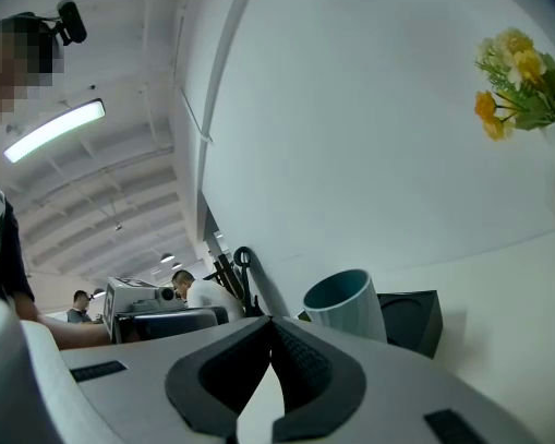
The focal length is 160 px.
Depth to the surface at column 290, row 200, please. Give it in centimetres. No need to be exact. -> 80 centimetres
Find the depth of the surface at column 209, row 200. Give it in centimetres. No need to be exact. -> 201 centimetres
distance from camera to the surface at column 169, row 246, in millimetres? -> 4998 millimetres
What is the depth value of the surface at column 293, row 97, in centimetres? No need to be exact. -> 55 centimetres
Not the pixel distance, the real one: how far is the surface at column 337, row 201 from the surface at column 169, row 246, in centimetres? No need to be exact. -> 596 centimetres
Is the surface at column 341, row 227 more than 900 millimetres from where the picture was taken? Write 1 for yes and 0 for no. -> 0
